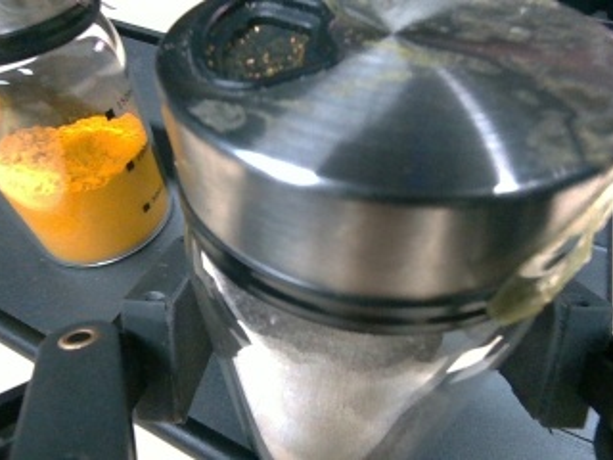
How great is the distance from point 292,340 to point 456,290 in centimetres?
2.4

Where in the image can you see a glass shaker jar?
(397, 192)

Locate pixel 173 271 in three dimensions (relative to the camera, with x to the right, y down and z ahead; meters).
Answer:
(-0.025, 0.008, 0.079)

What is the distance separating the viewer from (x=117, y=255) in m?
0.20

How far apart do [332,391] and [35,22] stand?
13.5cm

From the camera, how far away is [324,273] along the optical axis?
51 mm

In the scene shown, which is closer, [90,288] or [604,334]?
[604,334]

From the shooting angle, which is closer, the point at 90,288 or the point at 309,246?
the point at 309,246

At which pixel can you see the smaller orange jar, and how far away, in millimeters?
[83, 181], 160 millimeters

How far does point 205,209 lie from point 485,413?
155 mm

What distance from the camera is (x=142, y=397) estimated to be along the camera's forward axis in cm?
7.3

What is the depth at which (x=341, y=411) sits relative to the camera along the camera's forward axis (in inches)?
2.75

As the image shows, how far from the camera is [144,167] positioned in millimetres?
182

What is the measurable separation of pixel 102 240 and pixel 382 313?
0.552 feet

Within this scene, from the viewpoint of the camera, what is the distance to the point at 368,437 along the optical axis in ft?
0.25

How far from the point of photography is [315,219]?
0.153ft

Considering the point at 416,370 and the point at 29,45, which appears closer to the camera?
the point at 416,370

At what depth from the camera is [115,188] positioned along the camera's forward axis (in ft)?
0.56

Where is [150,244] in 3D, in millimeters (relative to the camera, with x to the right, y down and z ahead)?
(-78, 7, 208)
